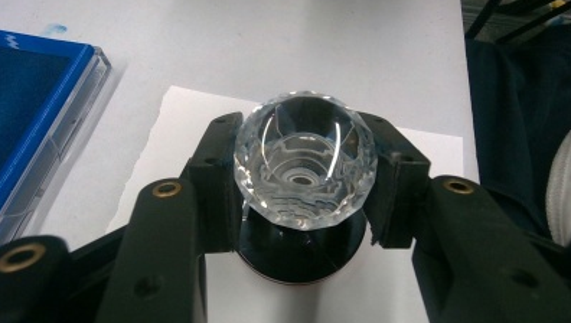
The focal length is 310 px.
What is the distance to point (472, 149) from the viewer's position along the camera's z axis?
0.148m

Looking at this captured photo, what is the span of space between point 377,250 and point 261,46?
0.119 meters

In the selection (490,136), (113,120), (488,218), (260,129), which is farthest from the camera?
(490,136)

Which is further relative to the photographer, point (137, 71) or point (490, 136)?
point (490, 136)

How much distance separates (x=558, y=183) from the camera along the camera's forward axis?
0.560 ft

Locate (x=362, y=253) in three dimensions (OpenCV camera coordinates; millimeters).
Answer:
(31, 37, 126)

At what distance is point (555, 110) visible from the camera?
208 mm

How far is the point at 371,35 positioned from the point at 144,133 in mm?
132

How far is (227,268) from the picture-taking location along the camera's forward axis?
0.122m

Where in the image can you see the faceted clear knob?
(304, 166)

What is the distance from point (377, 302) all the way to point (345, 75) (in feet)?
0.356

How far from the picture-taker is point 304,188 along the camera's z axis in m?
0.084

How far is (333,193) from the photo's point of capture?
84mm

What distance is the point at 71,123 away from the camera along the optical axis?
14.1cm

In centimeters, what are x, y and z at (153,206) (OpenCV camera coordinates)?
(-3.0, 1.0, 6.9)

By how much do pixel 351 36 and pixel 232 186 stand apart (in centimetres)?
13.1

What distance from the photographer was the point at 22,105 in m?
0.134

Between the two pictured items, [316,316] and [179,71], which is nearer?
[316,316]
